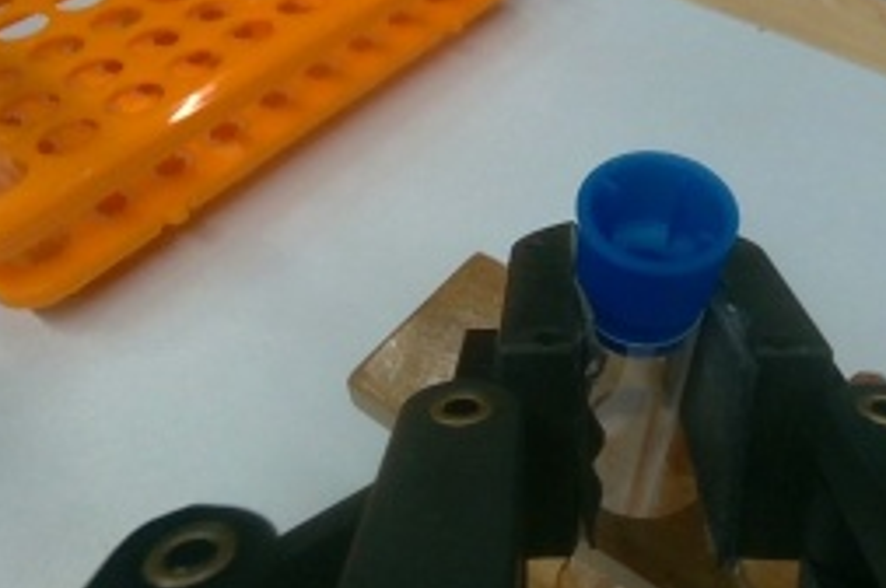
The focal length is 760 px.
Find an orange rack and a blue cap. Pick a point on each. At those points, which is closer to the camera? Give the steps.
Orange rack: pixel (155, 50), depth: about 25.9 cm
Blue cap: pixel (656, 208), depth: about 8.3 cm
Depths: 8.3 < 25.9
Answer: blue cap
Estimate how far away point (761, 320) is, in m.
0.080
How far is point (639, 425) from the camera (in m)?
0.091
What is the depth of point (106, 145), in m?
0.221
